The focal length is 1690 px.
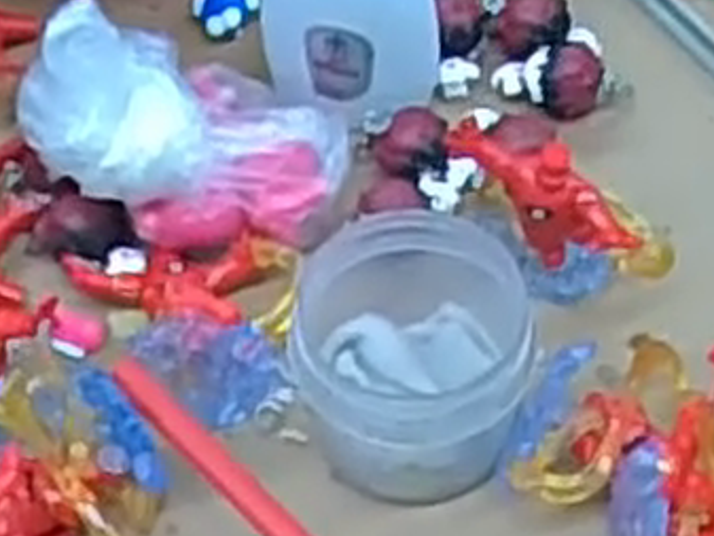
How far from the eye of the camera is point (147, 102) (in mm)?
411

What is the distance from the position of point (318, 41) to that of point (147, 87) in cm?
4.9

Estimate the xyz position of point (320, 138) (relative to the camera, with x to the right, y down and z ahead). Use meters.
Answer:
(-0.009, -0.032, 0.427)

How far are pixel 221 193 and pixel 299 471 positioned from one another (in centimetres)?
7.1

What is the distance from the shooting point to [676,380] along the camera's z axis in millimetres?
401

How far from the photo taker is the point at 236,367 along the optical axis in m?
0.400

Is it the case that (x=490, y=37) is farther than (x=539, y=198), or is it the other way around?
(x=490, y=37)

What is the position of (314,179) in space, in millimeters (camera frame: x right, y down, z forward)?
(-10, -22, 424)

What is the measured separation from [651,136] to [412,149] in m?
0.068

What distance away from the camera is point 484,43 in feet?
1.533

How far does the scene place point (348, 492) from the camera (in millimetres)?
393

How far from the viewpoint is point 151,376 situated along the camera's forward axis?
1.256 ft

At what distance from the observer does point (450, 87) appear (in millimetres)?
463

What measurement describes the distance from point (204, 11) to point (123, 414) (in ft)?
0.471

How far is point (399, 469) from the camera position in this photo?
1.246ft

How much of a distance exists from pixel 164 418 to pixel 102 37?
0.095 meters

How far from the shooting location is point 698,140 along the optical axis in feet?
1.492

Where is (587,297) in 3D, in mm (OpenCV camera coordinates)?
(58, 7, 425)

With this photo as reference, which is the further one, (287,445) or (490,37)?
(490,37)

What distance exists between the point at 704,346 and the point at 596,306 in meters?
0.029
